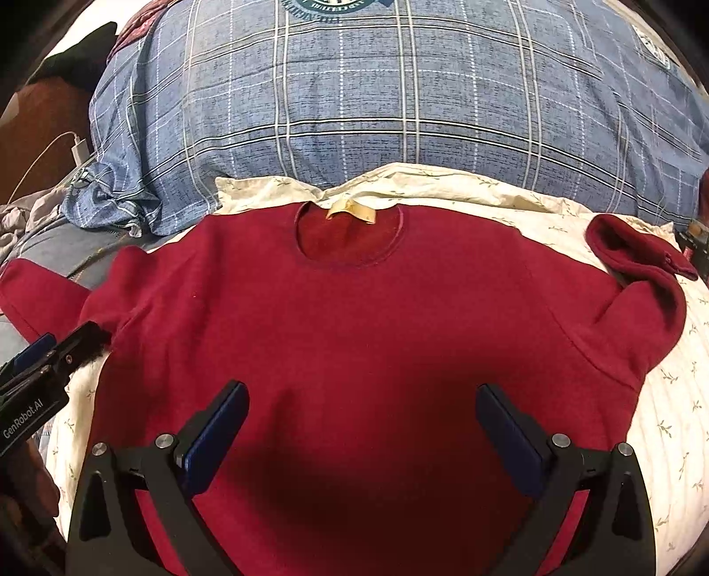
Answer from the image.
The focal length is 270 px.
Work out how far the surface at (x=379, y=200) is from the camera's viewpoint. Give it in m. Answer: 0.268
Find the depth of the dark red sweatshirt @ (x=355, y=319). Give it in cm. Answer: 15.5
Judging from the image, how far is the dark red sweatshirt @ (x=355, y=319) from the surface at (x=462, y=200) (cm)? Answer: 20.5
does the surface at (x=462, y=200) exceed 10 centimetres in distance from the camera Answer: Yes.
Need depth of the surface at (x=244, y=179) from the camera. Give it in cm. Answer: 30.6
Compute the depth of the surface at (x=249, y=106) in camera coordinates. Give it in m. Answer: 0.258
